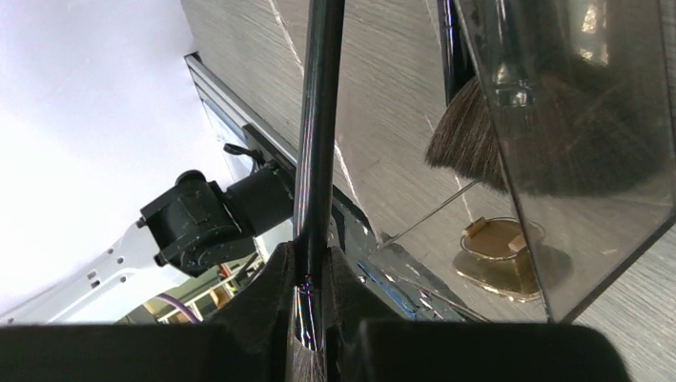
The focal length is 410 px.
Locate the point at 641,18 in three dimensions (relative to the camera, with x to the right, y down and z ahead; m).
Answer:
(0.079, -0.045, 0.112)

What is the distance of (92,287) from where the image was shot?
36.0 cm

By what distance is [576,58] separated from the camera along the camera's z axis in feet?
0.415

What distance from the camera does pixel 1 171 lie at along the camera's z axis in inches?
21.29

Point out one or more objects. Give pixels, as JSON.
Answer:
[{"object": "clear drawer", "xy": [576, 253]}]

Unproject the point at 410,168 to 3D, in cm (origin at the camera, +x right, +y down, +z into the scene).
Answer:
(4.2, -1.3, 24.4)

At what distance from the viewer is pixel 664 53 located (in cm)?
11.1

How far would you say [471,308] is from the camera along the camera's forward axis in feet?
0.867

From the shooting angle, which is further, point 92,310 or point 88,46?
point 88,46

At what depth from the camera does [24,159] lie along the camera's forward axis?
0.552 meters

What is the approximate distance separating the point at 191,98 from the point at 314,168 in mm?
602

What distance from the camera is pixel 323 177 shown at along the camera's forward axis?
126 millimetres

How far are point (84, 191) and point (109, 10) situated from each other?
0.273m

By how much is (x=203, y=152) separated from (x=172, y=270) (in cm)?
38.4

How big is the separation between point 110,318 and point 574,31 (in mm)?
414

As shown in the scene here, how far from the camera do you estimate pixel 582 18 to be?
0.123 metres

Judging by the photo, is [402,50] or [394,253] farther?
[394,253]
